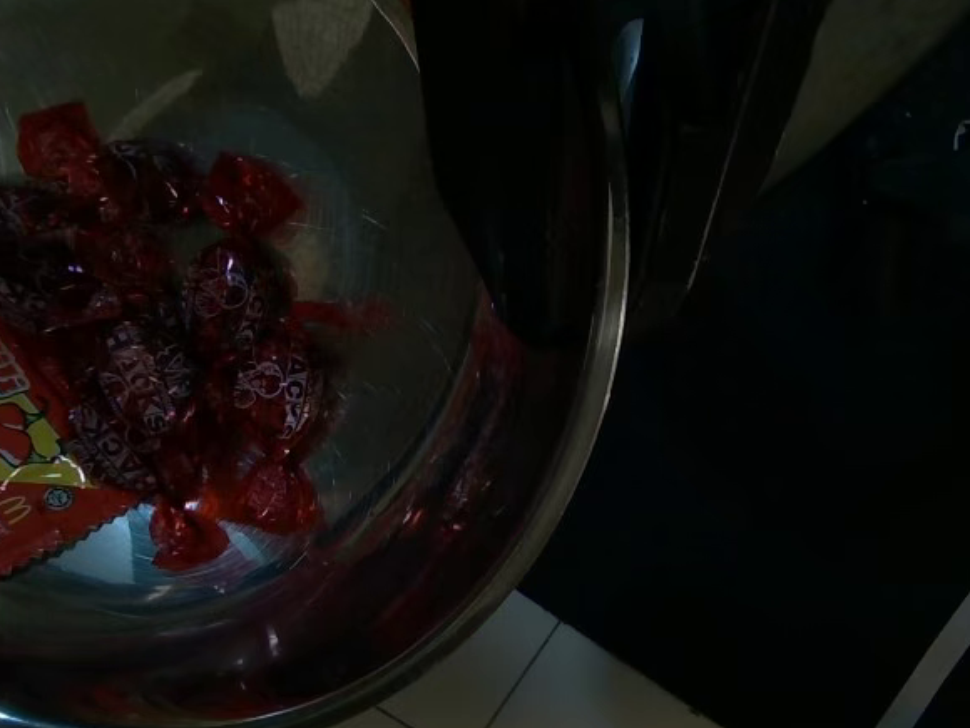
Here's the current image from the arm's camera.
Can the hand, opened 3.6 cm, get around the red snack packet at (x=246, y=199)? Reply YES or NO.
YES
